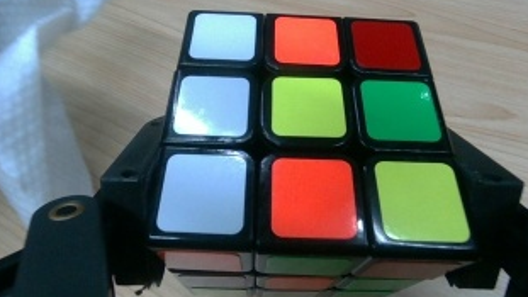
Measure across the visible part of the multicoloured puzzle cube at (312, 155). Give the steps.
Actual size ~ 4.9 cm
Endpoints: (161, 150), (454, 161)
Size in pixels = sqrt((454 - 161)**2 + (161 - 150)**2) = 293 px
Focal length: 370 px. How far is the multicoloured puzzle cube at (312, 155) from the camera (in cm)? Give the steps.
Depth = focal length * actual size / size in pixels = 370 * 4.9 / 293 = 6.2 cm
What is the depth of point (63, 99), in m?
0.244
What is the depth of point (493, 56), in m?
0.213
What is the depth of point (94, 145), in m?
0.217
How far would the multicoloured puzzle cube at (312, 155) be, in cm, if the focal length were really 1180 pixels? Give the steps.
Depth = focal length * actual size / size in pixels = 1180 * 4.9 / 293 = 19.7 cm
